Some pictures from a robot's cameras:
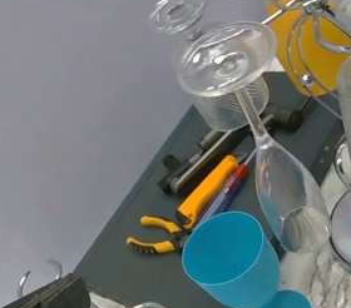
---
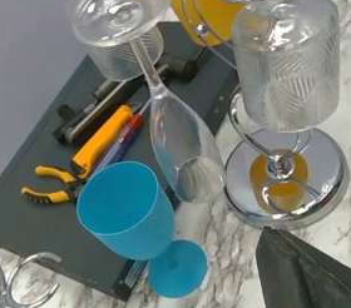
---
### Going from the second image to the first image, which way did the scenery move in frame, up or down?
Down

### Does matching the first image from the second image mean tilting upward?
Yes

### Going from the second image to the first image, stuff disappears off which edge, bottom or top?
Bottom

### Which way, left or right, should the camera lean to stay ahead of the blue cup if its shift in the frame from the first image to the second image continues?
Left

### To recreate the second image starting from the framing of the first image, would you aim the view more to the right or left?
Right

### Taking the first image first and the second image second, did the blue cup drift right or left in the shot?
Left

